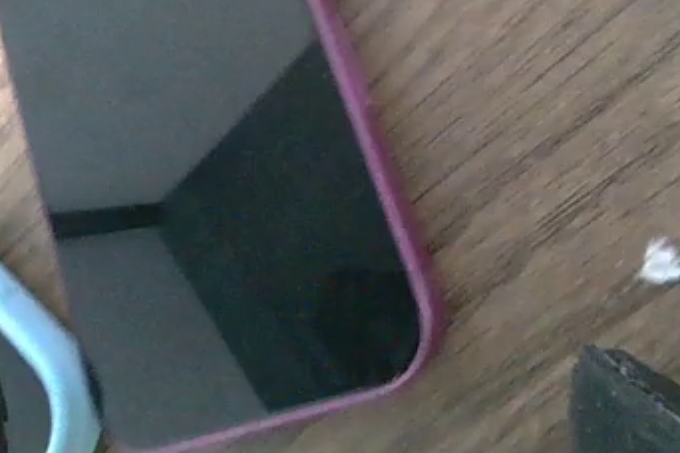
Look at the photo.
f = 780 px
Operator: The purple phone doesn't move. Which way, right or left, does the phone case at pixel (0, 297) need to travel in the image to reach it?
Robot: right
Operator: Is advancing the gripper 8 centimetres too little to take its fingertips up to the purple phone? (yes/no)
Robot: No.
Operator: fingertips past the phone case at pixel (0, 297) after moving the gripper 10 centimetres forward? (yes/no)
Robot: Yes.
